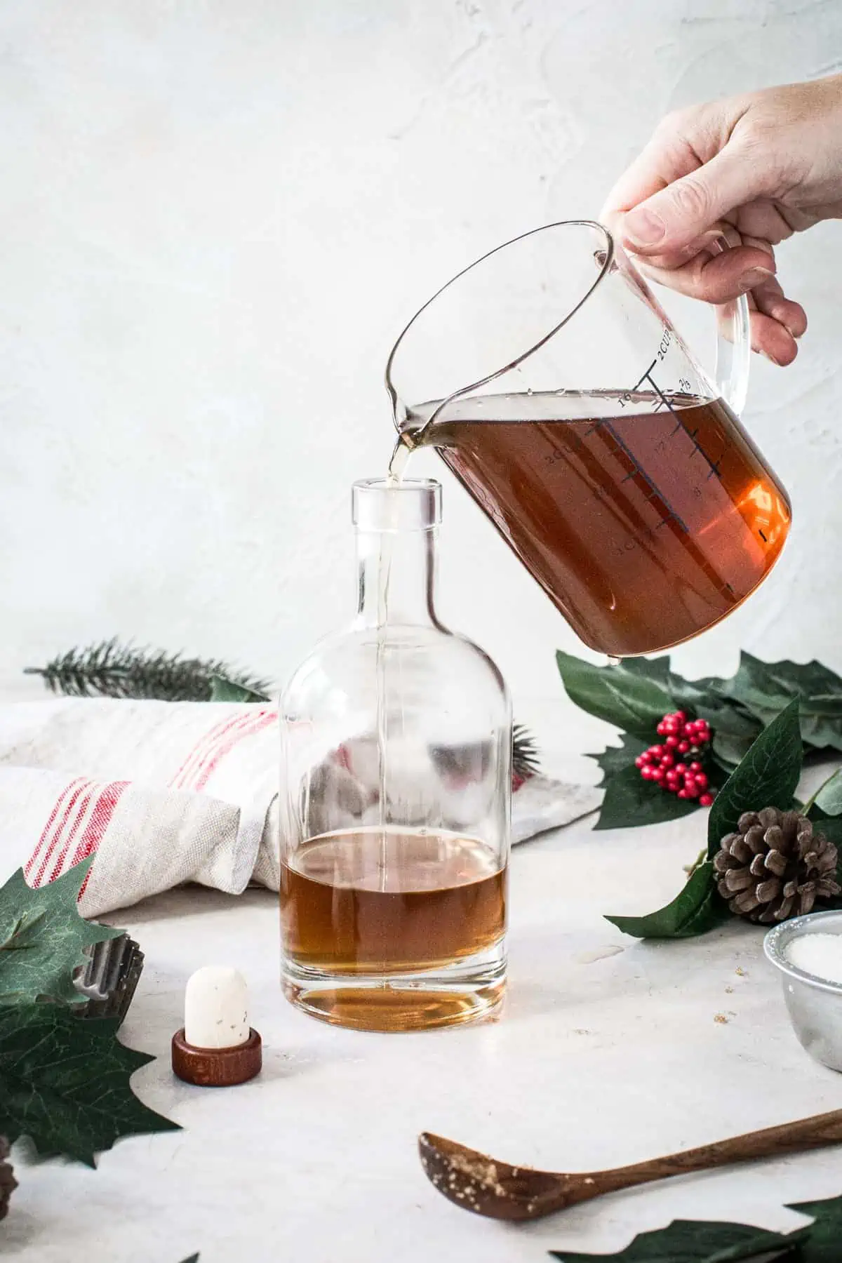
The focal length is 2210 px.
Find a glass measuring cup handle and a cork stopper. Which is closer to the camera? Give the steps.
Glass measuring cup handle: at (732, 346), depth ~ 79.6 cm
Cork stopper: at (216, 1031), depth ~ 71.8 cm
Comparison: 71.8 < 79.6
Answer: cork stopper
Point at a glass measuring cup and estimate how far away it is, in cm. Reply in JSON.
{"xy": [595, 436], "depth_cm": 70.9}
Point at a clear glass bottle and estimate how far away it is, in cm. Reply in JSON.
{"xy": [394, 797], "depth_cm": 80.5}
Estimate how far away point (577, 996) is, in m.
0.791
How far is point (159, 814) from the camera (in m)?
0.864
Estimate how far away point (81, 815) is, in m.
0.862
